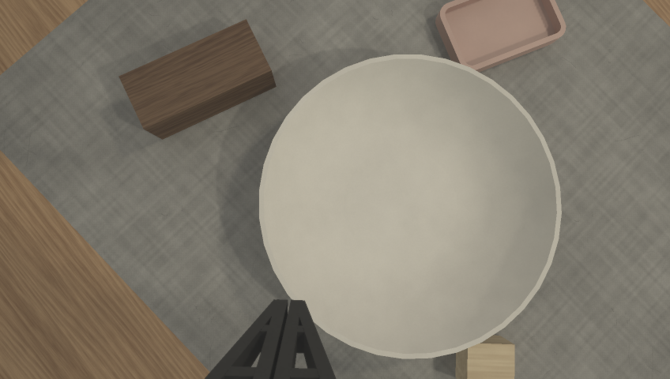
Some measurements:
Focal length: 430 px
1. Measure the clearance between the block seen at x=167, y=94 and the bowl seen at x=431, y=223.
Roughly 2.9 cm
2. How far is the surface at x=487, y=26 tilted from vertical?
Roughly 90 degrees
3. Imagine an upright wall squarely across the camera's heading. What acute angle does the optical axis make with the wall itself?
Roughly 5 degrees
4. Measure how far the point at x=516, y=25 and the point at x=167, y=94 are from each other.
Roughly 24.9 cm
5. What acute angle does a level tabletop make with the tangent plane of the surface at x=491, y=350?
Roughly 0 degrees
